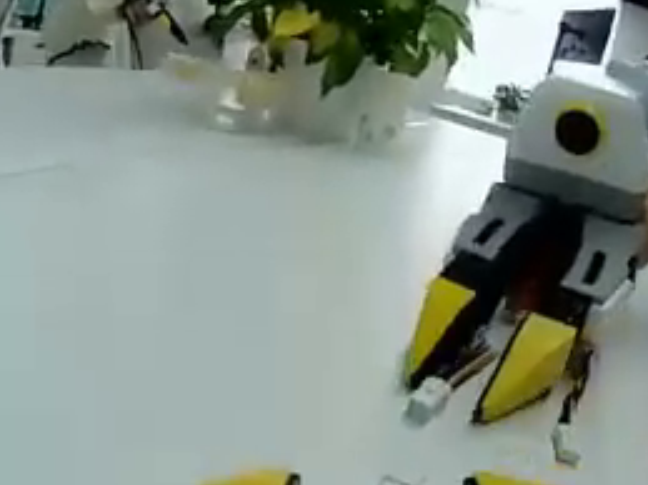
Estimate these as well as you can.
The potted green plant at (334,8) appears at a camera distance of 606 millimeters.
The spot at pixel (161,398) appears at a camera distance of 159 millimeters.
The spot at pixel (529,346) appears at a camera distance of 186 millimeters.
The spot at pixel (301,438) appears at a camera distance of 157 millimeters.
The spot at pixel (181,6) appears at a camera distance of 1328 millimeters.
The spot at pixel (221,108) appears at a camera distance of 673 millimeters.
